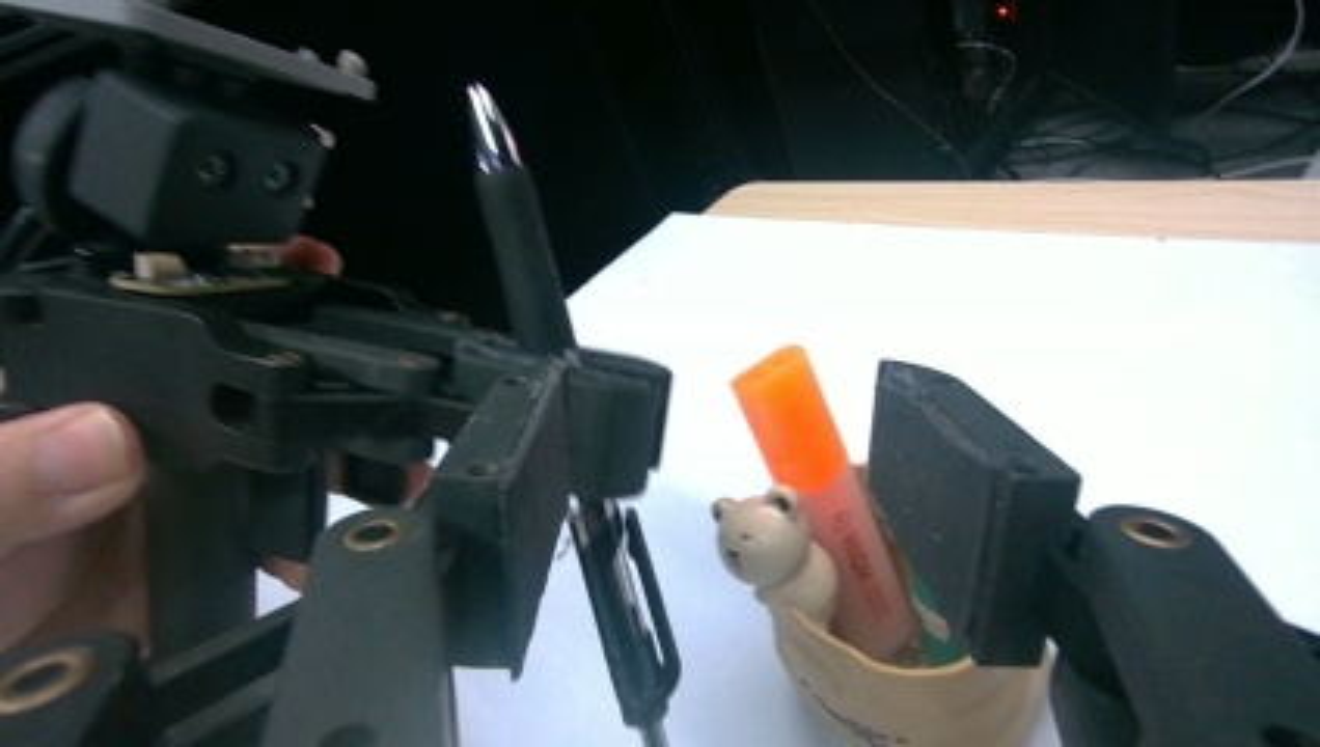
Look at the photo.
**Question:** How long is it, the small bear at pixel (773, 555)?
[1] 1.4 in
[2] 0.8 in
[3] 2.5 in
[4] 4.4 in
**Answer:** [1]

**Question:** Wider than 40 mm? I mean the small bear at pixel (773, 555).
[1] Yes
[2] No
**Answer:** [2]

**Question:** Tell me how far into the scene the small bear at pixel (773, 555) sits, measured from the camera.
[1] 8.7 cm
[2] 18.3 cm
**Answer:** [2]

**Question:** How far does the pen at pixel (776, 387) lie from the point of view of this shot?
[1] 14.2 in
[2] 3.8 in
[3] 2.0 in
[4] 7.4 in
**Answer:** [4]

